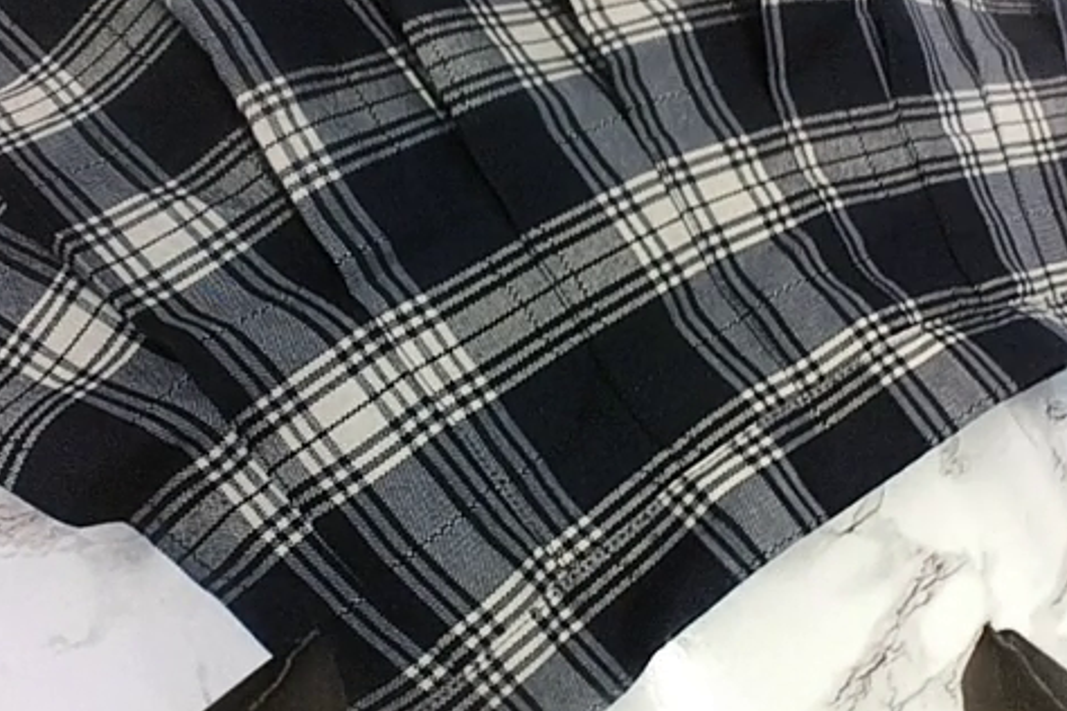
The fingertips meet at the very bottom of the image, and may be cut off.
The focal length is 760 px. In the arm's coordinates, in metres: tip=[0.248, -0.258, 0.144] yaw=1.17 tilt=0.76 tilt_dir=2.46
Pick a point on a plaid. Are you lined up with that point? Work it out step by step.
Plaid: at (485, 178)
Where the gripper would land if lowered straight down: (547, 602)
Gap right in the image ~ -0.022 m
Gap up in the image ~ 0.130 m
Image right, in the arm's axes = (cos(yaw), sin(yaw)) = (cos(1.17), sin(1.17)) = (0.390, 0.921)
Image up, in the arm's axes = (-sin(yaw), cos(yaw)) = (-0.921, 0.390)
Move = gap right * image right + gap up * image up = -0.022 * (0.390, 0.921) + 0.130 * (-0.921, 0.390) = (-0.128, 0.030) m
New position = tip + move = (0.248, -0.258) + (-0.128, 0.030) = (0.120, -0.228) m
Length of the move = sqrt((-0.128)**2 + 0.030**2) = 0.131 m
Lined up (within 0.02 m)? 0.131 >= 0.02, so no
